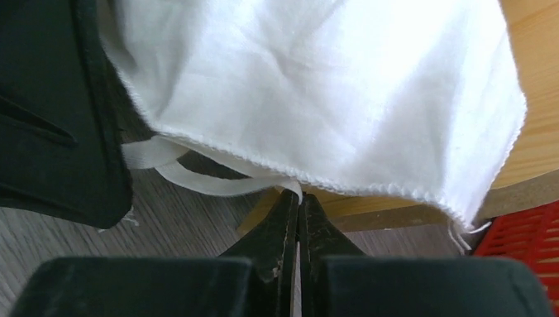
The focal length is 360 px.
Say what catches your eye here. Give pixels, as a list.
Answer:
- thin white tie strap [204,185]

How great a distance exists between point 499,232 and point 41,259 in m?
0.36

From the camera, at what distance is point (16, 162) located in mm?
99

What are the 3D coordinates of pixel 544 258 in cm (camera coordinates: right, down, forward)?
(20.3, 7.7, 25.7)

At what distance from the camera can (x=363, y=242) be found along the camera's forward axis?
266 mm

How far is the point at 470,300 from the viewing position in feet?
0.10

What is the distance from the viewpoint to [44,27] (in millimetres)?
86

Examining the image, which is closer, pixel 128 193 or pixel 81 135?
pixel 81 135

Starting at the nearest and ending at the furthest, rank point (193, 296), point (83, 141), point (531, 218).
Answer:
1. point (193, 296)
2. point (83, 141)
3. point (531, 218)

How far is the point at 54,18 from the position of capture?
0.281 ft

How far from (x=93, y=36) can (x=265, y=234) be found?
6.4cm

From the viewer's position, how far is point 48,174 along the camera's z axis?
10.5 centimetres

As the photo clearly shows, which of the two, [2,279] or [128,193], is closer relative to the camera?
[128,193]

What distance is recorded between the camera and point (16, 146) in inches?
3.82

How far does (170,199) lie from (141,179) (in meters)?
0.02

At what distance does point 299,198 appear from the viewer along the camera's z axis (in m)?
0.13

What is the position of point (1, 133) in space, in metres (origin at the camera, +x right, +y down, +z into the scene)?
(-0.069, -0.006, 0.093)
